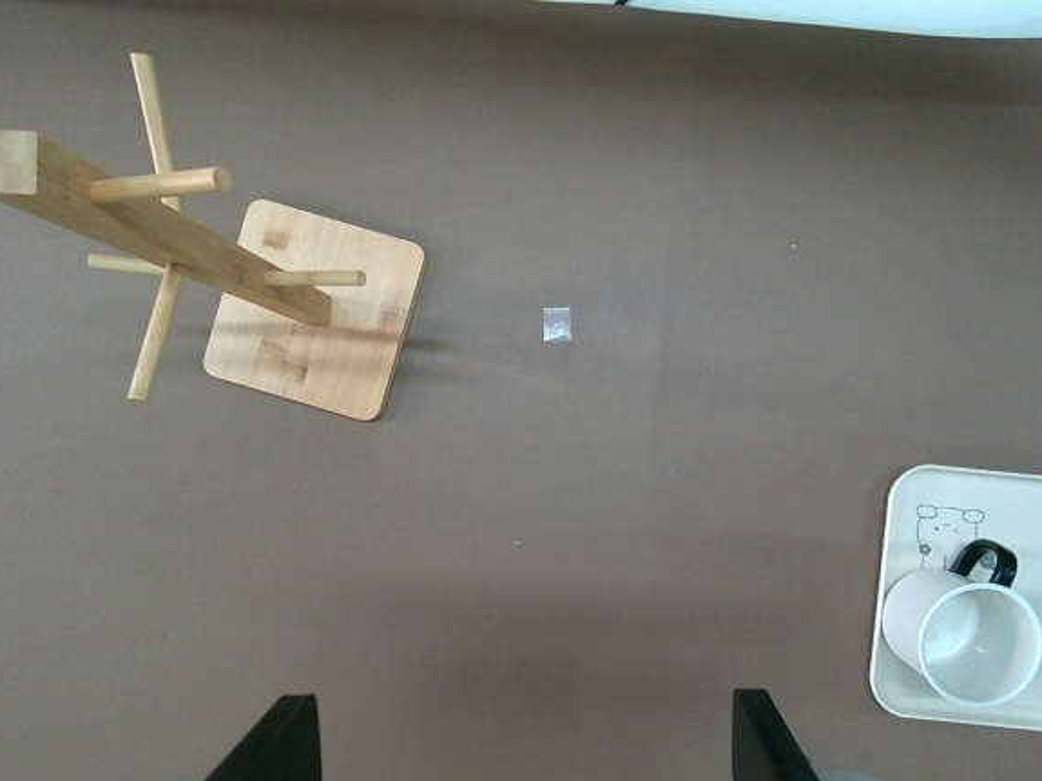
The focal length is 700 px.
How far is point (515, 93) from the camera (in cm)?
61.7
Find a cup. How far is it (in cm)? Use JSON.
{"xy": [961, 629], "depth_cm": 59.5}
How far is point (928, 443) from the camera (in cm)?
61.5
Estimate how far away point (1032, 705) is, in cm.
61.1
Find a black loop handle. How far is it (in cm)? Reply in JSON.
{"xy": [981, 548], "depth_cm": 57.4}
